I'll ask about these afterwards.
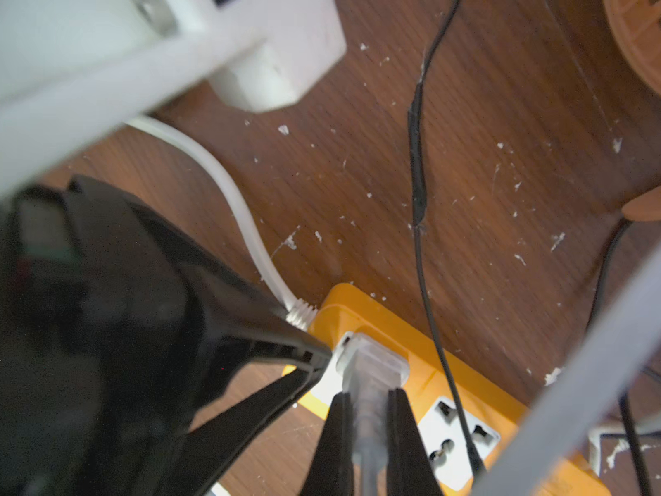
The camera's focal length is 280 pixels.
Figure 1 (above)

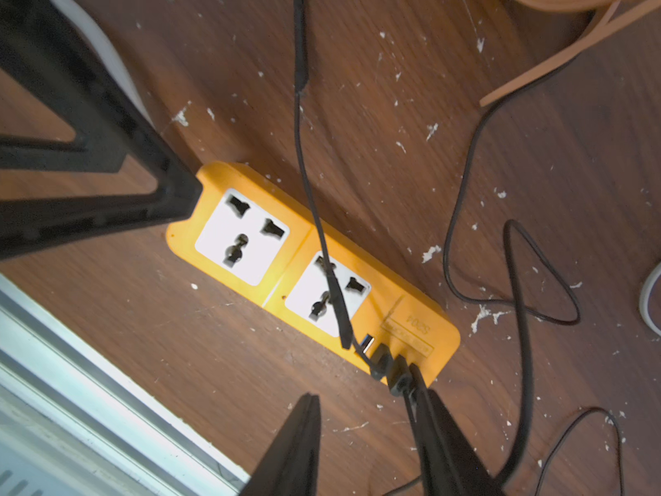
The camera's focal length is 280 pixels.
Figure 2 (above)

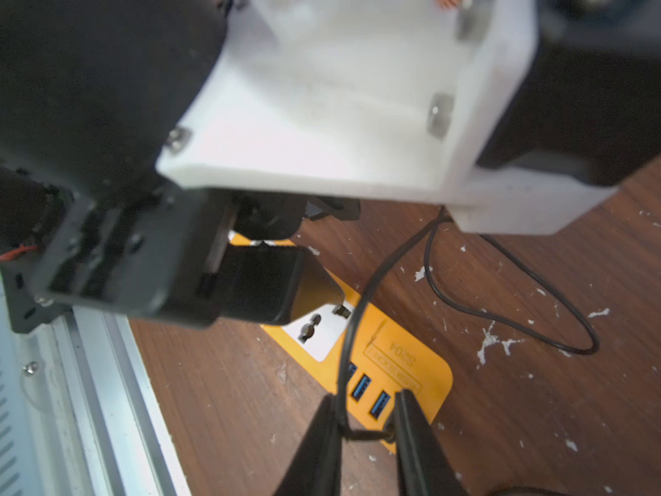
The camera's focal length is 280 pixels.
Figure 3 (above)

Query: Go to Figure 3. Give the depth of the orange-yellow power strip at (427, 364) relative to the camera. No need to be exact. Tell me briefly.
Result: 14 cm.
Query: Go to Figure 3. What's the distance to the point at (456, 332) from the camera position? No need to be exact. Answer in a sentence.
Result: I'd say 17 cm.
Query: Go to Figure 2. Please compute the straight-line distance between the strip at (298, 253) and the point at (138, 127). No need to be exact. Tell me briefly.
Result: Straight line: 8 cm.
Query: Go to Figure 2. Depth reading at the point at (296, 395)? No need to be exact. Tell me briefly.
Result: Maybe 19 cm.
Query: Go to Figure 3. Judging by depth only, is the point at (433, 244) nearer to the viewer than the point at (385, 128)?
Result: no
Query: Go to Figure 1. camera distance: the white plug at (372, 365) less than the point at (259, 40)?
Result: no
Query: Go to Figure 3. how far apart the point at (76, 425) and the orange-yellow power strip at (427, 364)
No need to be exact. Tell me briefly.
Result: Roughly 26 cm in a straight line.
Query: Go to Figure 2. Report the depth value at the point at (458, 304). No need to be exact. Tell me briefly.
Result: Around 18 cm.
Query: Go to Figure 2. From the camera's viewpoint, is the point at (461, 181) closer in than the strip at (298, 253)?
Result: no
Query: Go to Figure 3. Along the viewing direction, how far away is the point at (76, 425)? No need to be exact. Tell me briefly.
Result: About 22 cm.
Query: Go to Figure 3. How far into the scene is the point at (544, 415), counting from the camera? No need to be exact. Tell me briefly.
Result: Estimated at 14 cm.
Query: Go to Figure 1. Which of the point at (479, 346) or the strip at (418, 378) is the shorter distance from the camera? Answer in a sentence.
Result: The strip at (418, 378) is closer.
